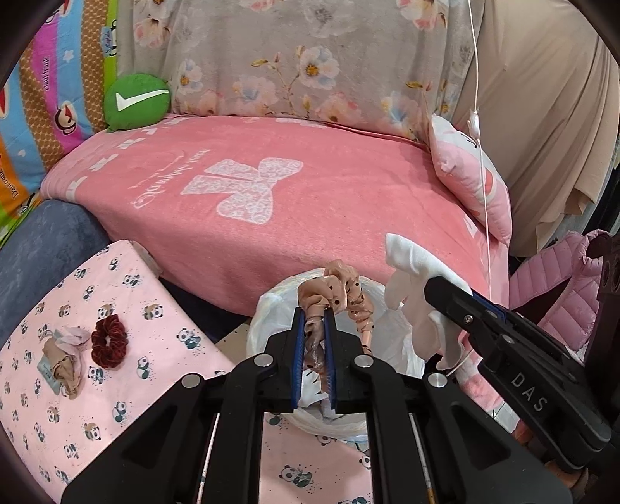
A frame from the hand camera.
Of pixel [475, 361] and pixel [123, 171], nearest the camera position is pixel [475, 361].
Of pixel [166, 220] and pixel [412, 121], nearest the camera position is pixel [166, 220].
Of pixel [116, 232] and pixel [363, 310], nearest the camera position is pixel [363, 310].
